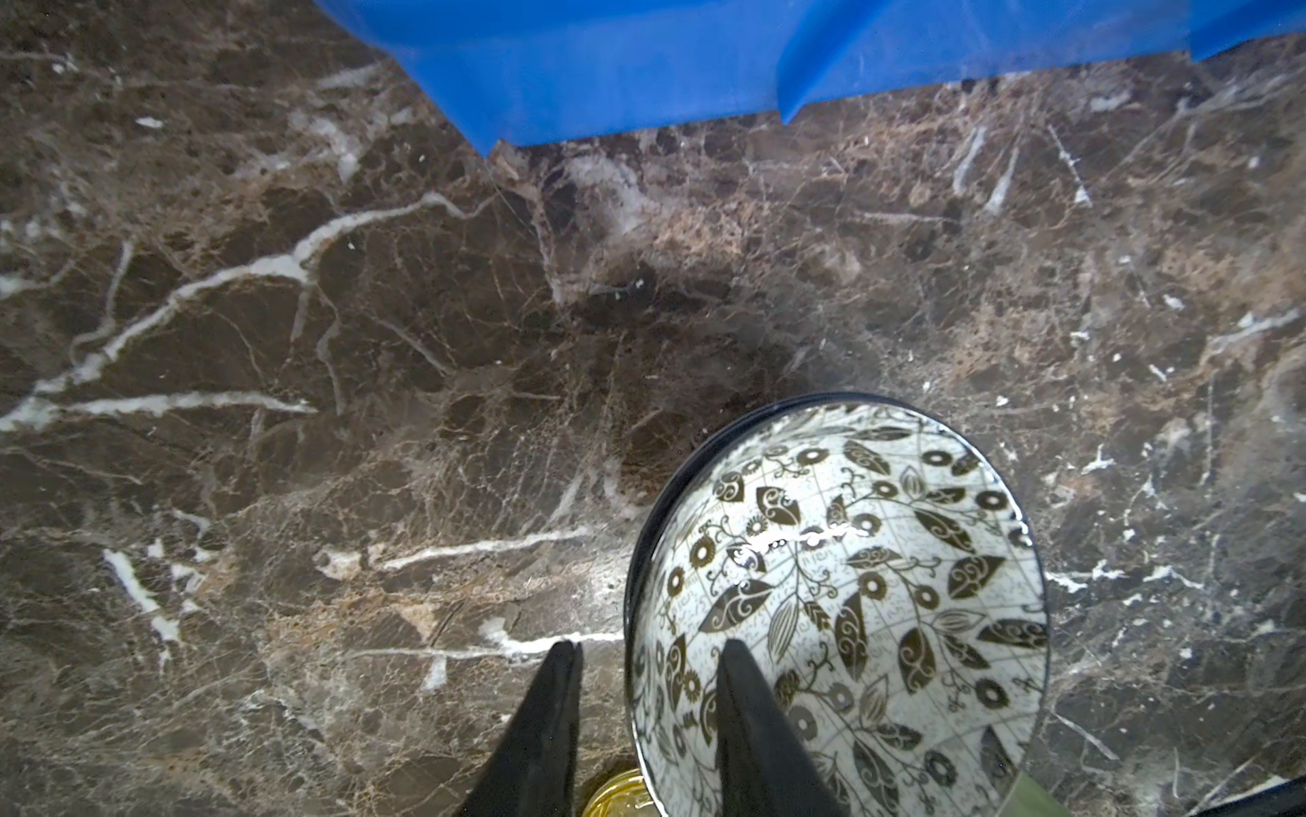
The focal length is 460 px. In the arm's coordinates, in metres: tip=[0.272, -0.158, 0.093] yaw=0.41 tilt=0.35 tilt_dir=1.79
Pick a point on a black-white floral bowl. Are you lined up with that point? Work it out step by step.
Black-white floral bowl: pixel (836, 542)
Going straight down, the gripper lands at: (637, 619)
Offset right in the picture ≈ 0.074 m
Offset up in the picture ≈ -0.001 m
Picture right, in the arm's axes = (cos(yaw), sin(yaw)) = (cos(0.41), sin(0.41)) = (0.917, 0.399)
Picture up, in the arm's axes = (-sin(yaw), cos(yaw)) = (-0.399, 0.917)
Move = offset right × picture right + offset up × picture up = 0.074 × (0.917, 0.399) + (-0.001) × (-0.399, 0.917) = (0.068, 0.029) m
Goal = tip + move = (0.272, -0.158) + (0.068, 0.029) = (0.340, -0.129) m
Distance to move = √(0.068² + 0.029²) = 0.074 m
Lined up (within 0.02 m)? 0.074 ≥ 0.02, so no
